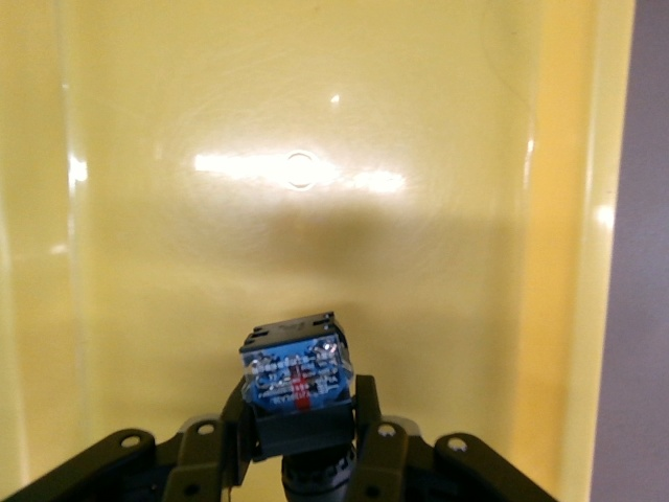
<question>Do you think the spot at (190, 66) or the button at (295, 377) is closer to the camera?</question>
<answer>Should be the button at (295, 377).</answer>
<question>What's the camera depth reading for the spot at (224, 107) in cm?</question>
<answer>That's 18.3 cm.</answer>
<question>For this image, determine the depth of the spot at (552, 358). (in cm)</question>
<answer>I'd estimate 18.5 cm.</answer>
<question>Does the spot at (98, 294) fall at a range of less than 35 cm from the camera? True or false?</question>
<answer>True</answer>
